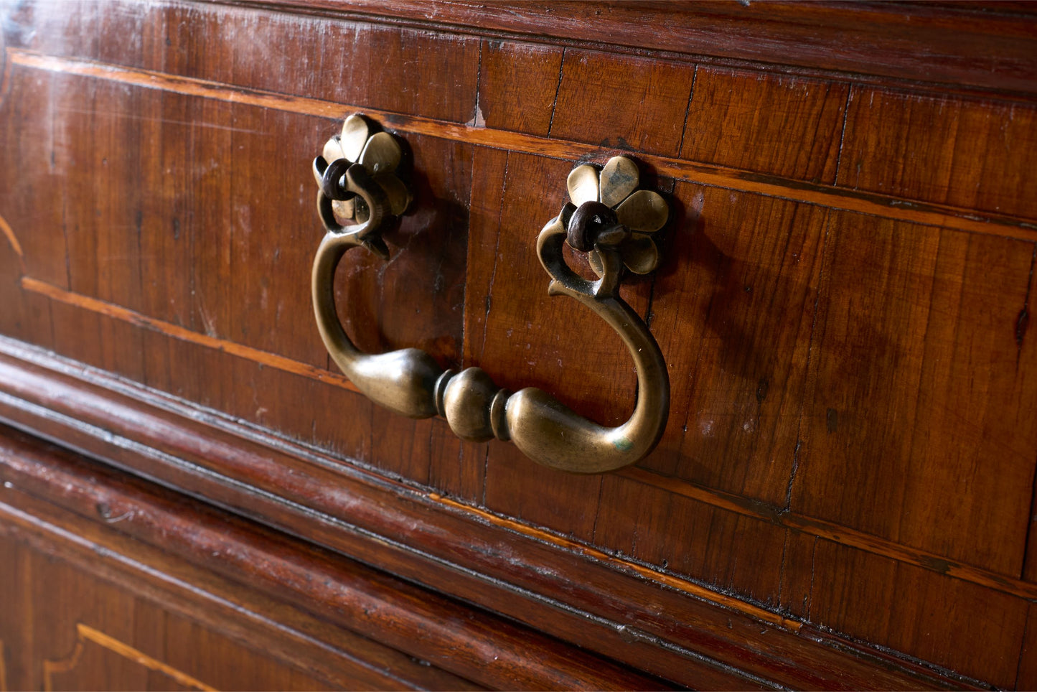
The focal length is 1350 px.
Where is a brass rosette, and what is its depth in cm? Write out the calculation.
Position in the image: (614, 214)
Edges: (580, 166), (651, 270)
Apparent size = sqrt((651 - 580)^2 + (270 - 166)^2) = 126 px
Real size: about 3.5 cm
Depth = focal length * real size / apparent size = 1350 * 3.5 / 126 = 37.5 cm
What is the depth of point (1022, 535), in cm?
35.0
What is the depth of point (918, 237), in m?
0.346
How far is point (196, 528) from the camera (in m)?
0.511
